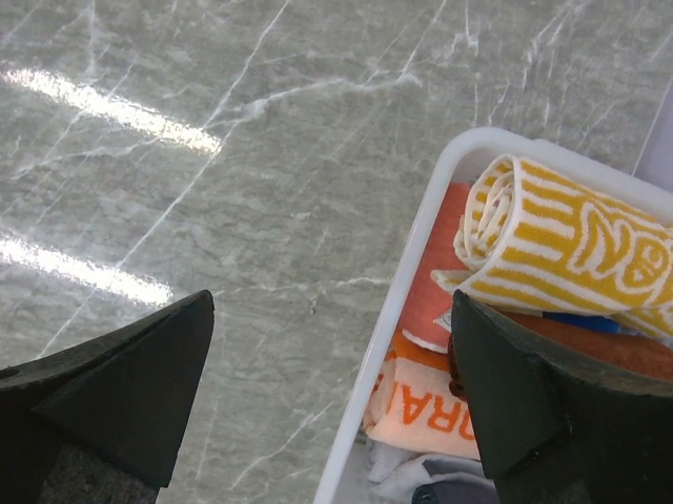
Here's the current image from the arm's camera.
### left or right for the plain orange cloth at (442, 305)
right

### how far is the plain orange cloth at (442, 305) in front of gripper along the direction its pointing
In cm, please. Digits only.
9.3

